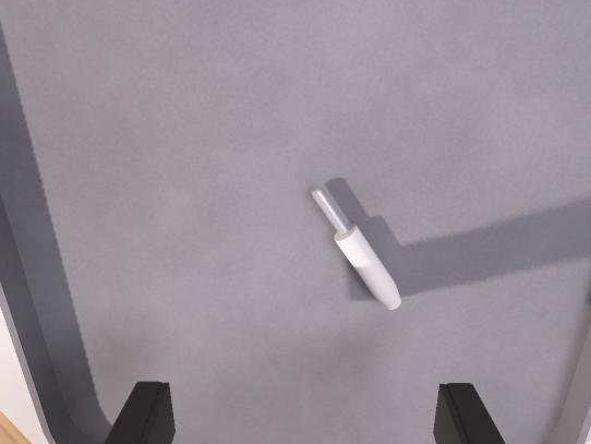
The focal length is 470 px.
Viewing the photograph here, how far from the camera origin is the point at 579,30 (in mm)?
127

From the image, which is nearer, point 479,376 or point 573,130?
point 573,130

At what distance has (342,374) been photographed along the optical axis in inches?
7.32

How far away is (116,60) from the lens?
135 mm

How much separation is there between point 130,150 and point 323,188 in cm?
6.2

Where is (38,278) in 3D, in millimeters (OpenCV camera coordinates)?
(-92, 20, 171)

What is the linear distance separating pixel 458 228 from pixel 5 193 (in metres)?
0.150

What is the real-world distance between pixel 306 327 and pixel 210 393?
52mm

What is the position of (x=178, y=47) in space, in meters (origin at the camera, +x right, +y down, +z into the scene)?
(-0.033, -0.050, 0.133)

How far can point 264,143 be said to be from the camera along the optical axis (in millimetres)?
145

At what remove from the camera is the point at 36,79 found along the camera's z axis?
0.138 meters

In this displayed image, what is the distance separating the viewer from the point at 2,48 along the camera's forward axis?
0.135 m

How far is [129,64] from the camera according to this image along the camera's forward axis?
13.5cm

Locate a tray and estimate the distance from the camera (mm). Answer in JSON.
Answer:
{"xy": [213, 151], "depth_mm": 146}

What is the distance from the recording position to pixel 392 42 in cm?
13.0

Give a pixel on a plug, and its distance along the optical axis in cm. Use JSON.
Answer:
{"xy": [360, 253], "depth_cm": 15.1}

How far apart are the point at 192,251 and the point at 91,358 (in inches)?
2.63

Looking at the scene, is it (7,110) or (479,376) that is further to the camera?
(479,376)
